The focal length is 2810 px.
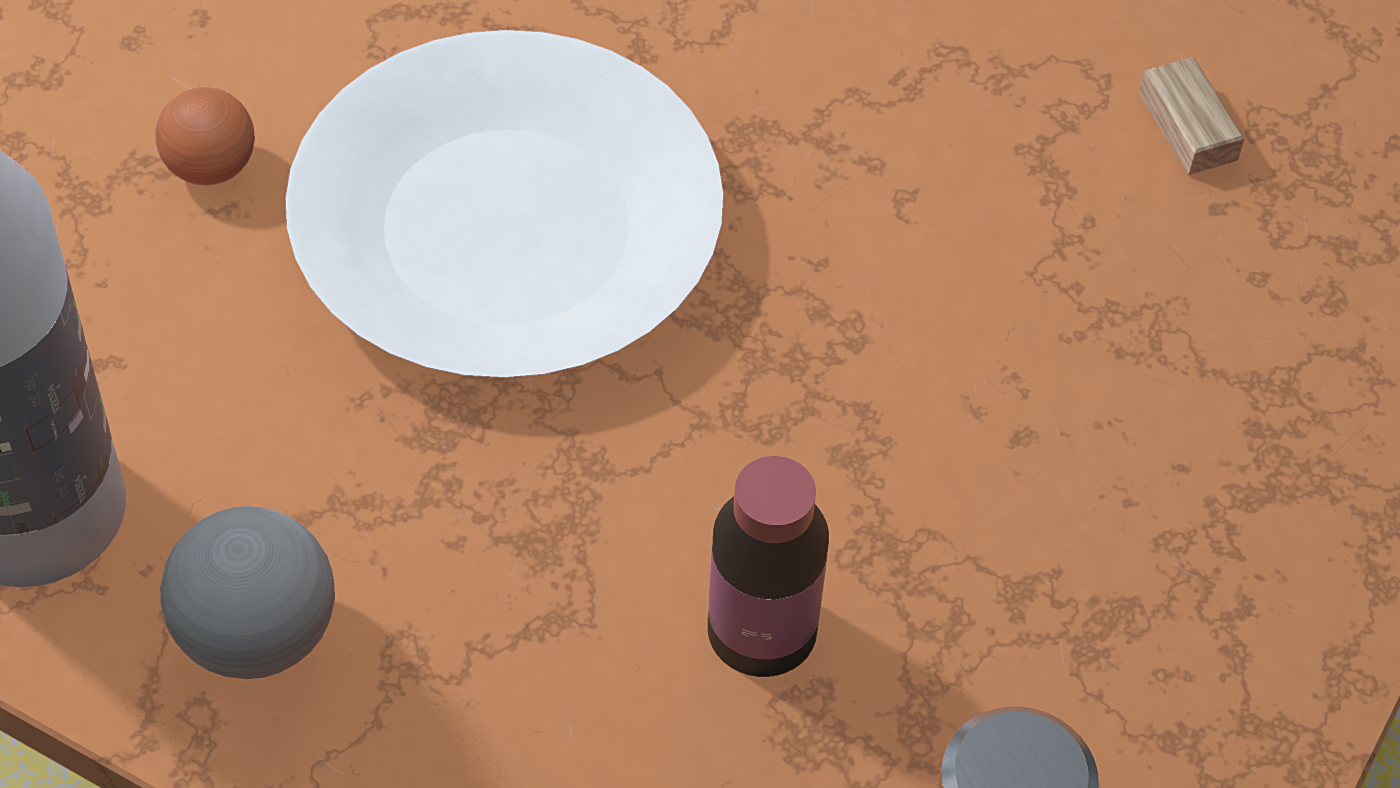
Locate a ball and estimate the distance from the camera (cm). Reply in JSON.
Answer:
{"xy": [205, 136], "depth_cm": 120.3}

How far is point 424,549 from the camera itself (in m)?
1.14

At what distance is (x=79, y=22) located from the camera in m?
1.29

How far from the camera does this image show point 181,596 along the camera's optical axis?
1060mm

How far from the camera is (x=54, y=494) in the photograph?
1078mm

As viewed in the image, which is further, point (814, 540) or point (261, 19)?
point (261, 19)

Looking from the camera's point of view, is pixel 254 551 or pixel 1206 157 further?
pixel 1206 157

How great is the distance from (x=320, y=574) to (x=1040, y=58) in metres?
0.43

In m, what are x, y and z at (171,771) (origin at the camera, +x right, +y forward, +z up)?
(-0.203, 1.079, -0.145)

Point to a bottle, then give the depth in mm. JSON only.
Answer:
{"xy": [767, 569], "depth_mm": 1044}

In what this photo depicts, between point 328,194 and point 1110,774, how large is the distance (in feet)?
1.36

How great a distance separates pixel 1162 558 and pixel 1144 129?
225 mm

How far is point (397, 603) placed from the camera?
1123 mm

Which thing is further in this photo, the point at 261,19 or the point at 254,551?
the point at 261,19

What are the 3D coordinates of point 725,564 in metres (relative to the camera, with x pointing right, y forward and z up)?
(0.010, 1.052, -0.064)

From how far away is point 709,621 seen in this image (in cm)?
110.7

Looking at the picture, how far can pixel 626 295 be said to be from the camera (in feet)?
3.93

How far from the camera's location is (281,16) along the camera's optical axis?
1.29 metres
